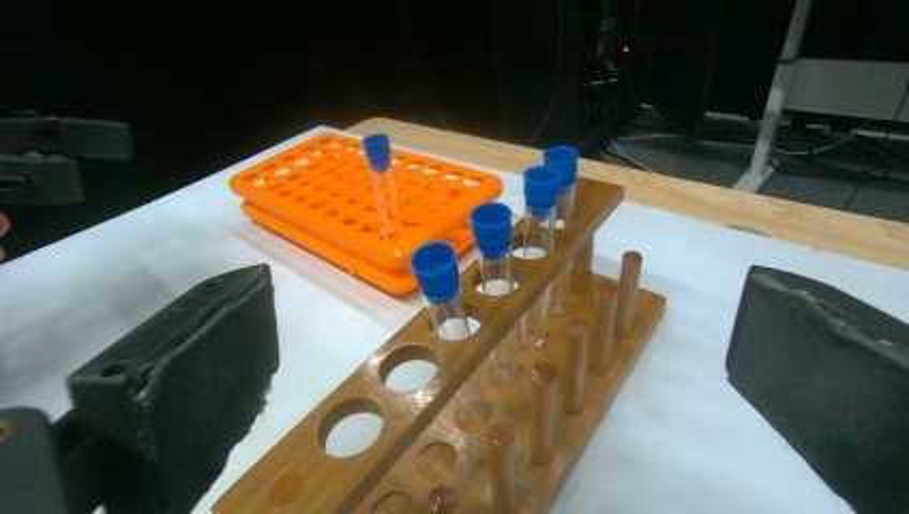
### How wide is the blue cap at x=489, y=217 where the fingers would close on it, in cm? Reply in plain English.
The estimated width of the blue cap at x=489, y=217 is 1.4 centimeters.

